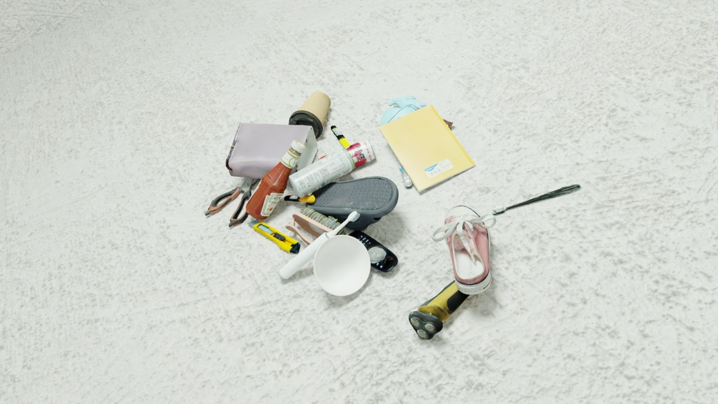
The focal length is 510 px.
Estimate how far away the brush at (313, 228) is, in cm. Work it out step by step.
Edges: (285, 227), (340, 222)
Real size parallel to the image plane ≈ 11.9 cm
Apparent size = √((340 - 285)² + (227 - 222)²) = 55 px
Distance = focal length · real size / apparent size = 510 · 11.9 / 55 = 110.3 cm
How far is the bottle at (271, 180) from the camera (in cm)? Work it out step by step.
Edges: (300, 142), (253, 217)
Real size parallel to the image plane ≈ 20.5 cm
Apparent size = √((300 - 253)² + (217 - 142)²) = 89 px
Distance = focal length · real size / apparent size = 510 · 20.5 / 89 = 117.5 cm
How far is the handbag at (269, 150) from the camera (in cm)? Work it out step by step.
Edges: (230, 150), (316, 153)
Real size parallel to the image plane ≈ 21.6 cm
Apparent size = √((316 - 230)² + (153 - 150)²) = 86 px
Distance = focal length · real size / apparent size = 510 · 21.6 / 86 = 128.1 cm
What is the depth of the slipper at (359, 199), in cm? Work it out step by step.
Edges: (310, 206), (398, 193)
Real size parallel to the image plane ≈ 19.6 cm
Apparent size = √((398 - 310)² + (206 - 193)²) = 89 px
Distance = focal length · real size / apparent size = 510 · 19.6 / 89 = 112.3 cm
